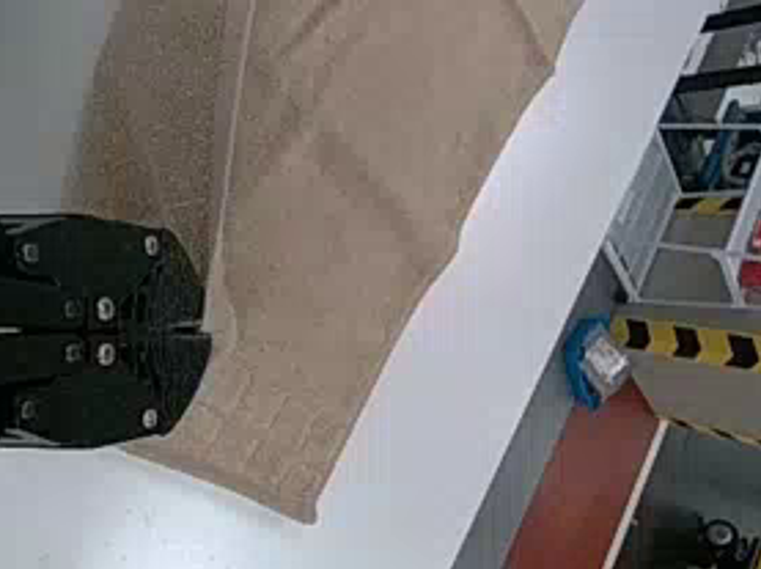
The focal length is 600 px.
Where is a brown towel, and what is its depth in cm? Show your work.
Location: (375, 103)
Edges: (88, 108), (443, 264)
Size in the image = sqrt((443 - 88)**2 + (264 - 108)**2) = 388 px
True size ~ 24.3 cm
Distance from the camera = focal length * true size / size in the image = 600 * 24.3 / 388 = 37.6 cm
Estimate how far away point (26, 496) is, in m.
0.272
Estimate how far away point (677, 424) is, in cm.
308.9
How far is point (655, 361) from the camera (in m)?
2.377
